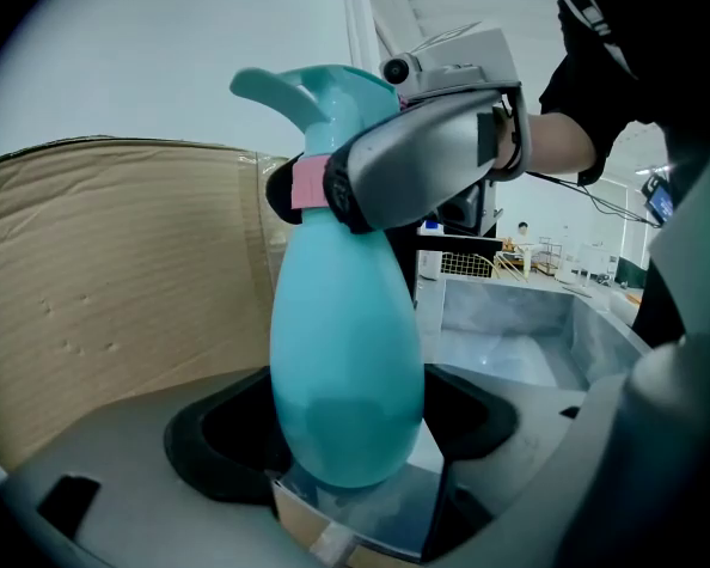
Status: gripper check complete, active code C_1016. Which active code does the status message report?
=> The active code is C_1016.
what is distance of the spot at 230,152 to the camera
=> 110 millimetres
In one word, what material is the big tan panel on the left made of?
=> Cardboard
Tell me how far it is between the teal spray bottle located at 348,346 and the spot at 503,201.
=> 2404 millimetres
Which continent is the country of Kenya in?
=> Kenya is in Africa.
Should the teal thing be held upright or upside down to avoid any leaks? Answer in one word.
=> Upright
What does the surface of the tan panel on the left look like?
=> It has faint ridged lines and a few small dents.
